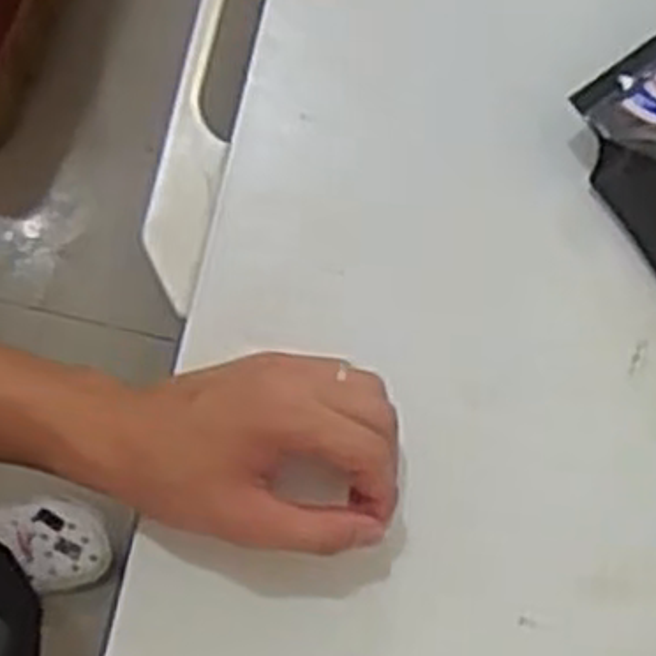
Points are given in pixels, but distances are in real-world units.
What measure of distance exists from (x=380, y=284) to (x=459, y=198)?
6.1cm

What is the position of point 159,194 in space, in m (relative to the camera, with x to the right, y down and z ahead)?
(-0.086, -0.068, 0.615)

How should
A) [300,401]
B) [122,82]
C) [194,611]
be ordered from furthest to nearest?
1. [122,82]
2. [194,611]
3. [300,401]

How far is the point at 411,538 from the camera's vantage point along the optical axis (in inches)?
23.54

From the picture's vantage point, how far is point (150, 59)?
1560 mm

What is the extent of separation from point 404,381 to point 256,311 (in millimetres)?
82

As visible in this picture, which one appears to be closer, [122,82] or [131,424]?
[131,424]

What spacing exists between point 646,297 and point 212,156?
9.13 inches

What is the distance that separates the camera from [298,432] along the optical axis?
1.724ft

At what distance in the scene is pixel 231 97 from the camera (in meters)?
0.627

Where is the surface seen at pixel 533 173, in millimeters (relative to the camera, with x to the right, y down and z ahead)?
(105, -79, 621)

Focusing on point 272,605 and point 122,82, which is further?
point 122,82

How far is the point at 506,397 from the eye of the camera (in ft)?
1.980

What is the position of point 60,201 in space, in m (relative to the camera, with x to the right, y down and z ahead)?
(-0.360, -0.170, 1.609)

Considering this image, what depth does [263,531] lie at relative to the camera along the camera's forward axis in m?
0.533

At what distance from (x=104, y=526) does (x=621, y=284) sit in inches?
39.86

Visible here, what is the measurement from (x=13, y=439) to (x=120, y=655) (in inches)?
4.84

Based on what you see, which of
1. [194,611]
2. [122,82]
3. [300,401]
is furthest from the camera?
[122,82]

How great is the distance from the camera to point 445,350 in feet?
1.979

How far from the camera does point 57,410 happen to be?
0.537 m

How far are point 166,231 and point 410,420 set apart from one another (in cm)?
15.5

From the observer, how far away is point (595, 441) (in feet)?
1.987

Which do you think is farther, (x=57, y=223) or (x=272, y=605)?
(x=57, y=223)
